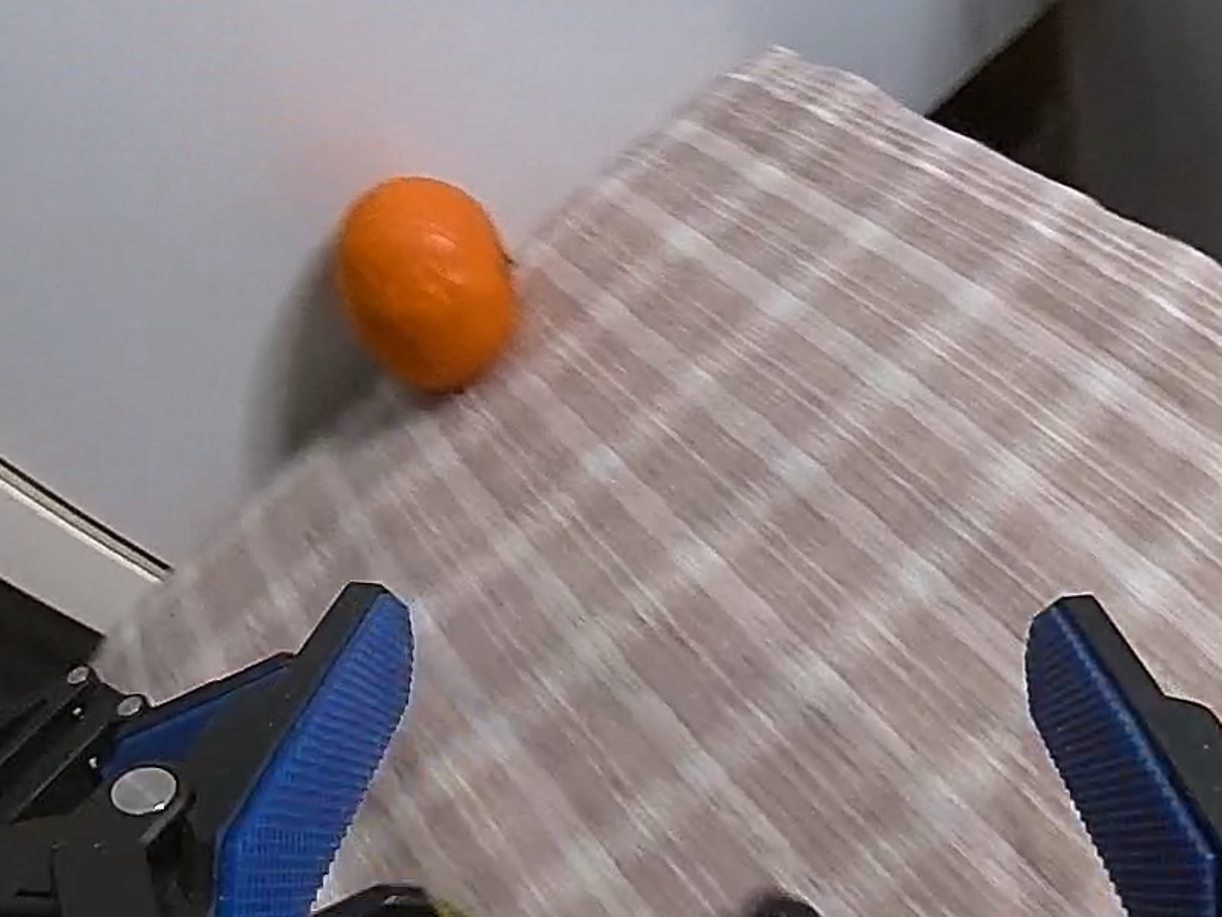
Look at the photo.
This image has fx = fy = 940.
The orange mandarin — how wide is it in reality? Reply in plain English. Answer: To grasp the orange mandarin, the gripper must open about 61 mm.
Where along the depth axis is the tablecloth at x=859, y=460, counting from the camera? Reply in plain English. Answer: The tablecloth lies at roughly 262 mm from the camera.
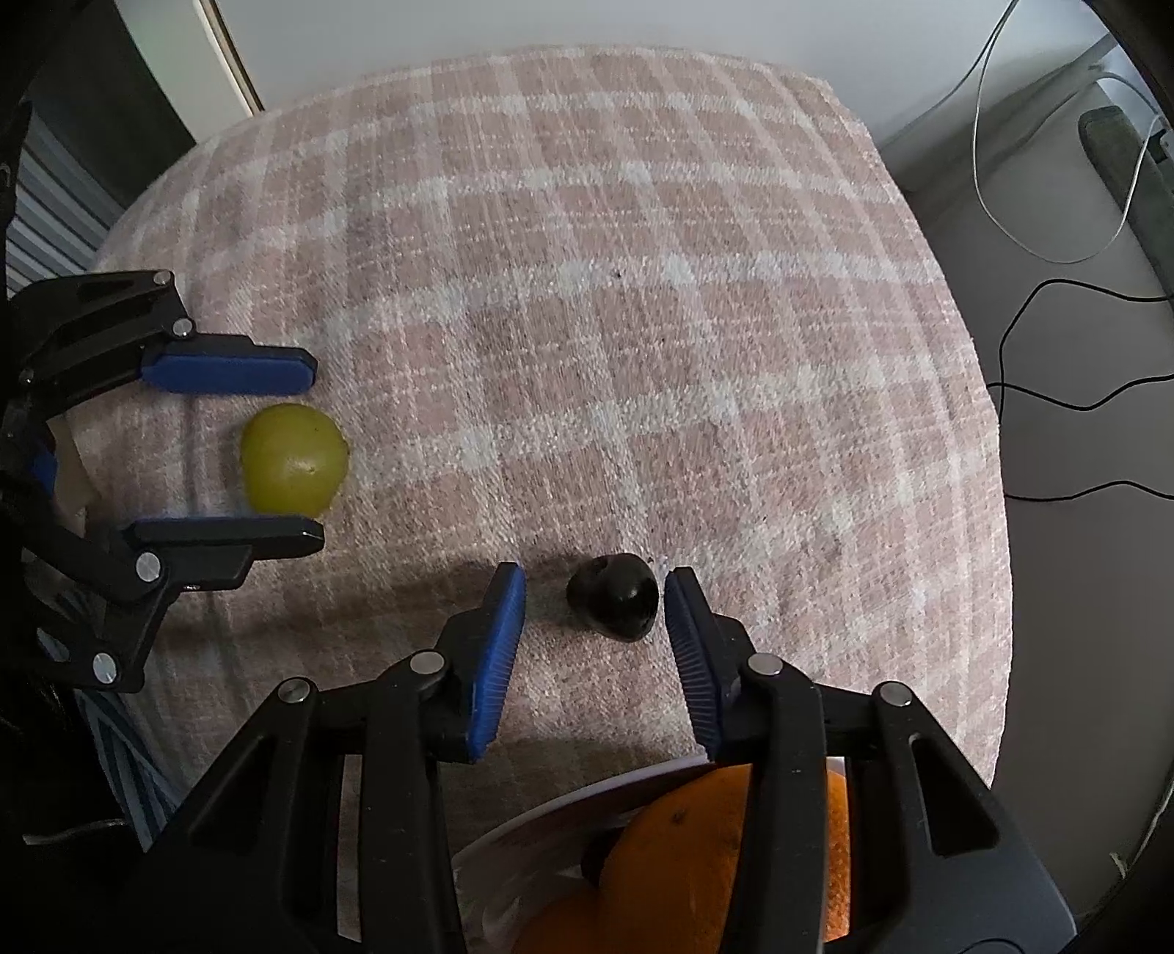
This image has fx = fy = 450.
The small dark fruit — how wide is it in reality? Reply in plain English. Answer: To grasp the small dark fruit, the gripper must open about 25 mm.
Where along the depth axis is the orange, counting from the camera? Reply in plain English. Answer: The orange lies at roughly 69 mm from the camera.
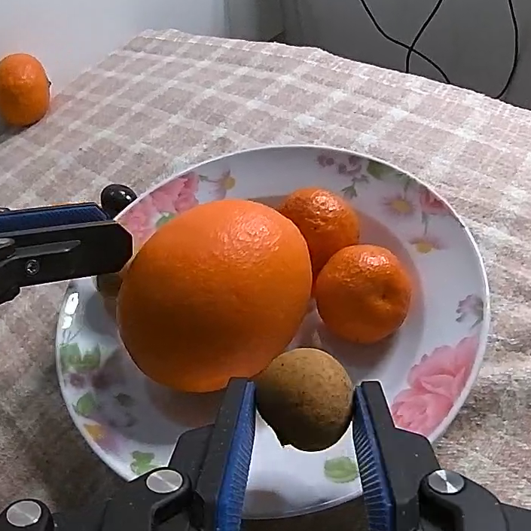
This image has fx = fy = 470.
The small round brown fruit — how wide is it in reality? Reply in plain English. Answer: To grasp the small round brown fruit, the gripper must open about 24 mm.
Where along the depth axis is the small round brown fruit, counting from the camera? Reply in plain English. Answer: The small round brown fruit lies at roughly 110 mm from the camera.
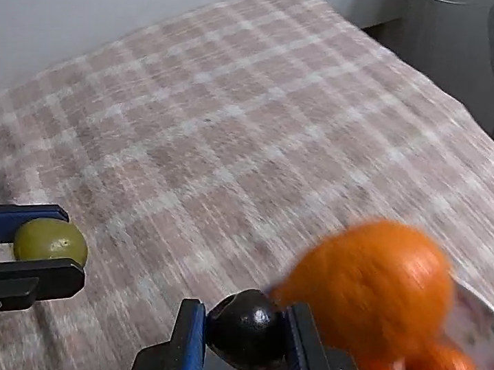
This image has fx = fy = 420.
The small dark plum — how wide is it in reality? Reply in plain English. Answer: To grasp the small dark plum, the gripper must open about 22 mm.
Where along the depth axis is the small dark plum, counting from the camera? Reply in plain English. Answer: The small dark plum lies at roughly 113 mm from the camera.
